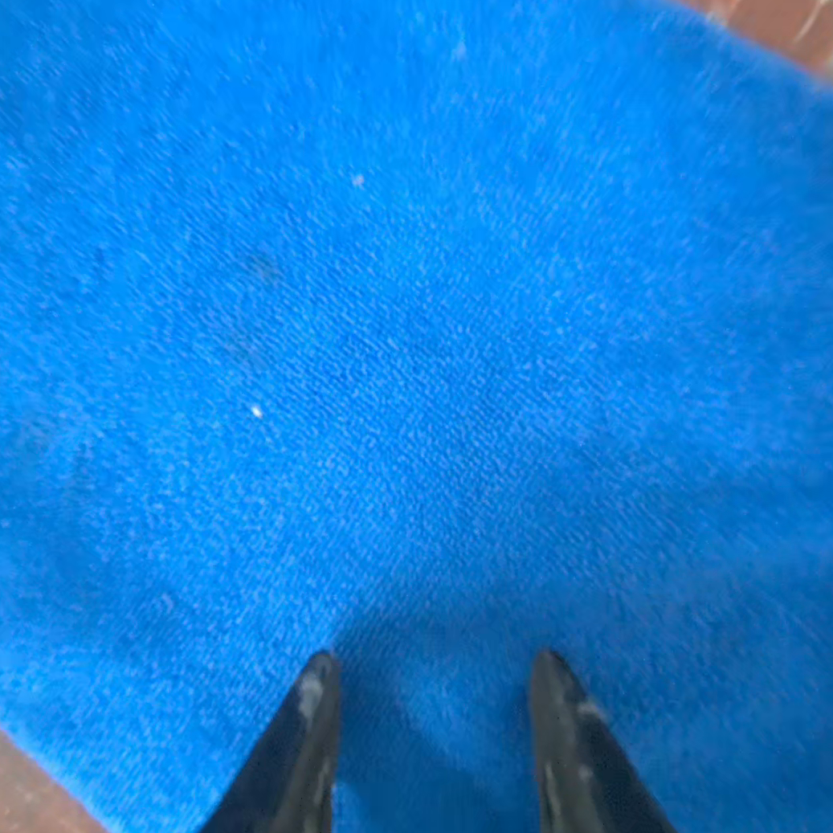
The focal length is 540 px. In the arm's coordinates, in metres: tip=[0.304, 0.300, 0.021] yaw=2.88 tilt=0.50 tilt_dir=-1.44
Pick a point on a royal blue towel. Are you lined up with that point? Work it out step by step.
Royal blue towel: pixel (279, 281)
Spot straight below the gripper: (426, 662)
Offset right in the image: about -0.028 m
Offset up in the image: about 0.065 m
Image right, in the arm's axes = (cos(yaw), sin(yaw)) = (cos(2.88), sin(2.88)) = (-0.966, 0.259)
Image up, in the arm's axes = (-sin(yaw), cos(yaw)) = (-0.259, -0.966)
Move = offset right * image right + offset up * image up = -0.028 * (-0.966, 0.259) + 0.065 * (-0.259, -0.966) = (0.010, -0.070) m
New position = tip + move = (0.304, 0.300) + (0.010, -0.070) = (0.314, 0.230) m
Length of the move = sqrt(0.010^2 + (-0.070)^2) = 0.071 m
Lined up (within 0.02 m)? 0.071 >= 0.02, so no
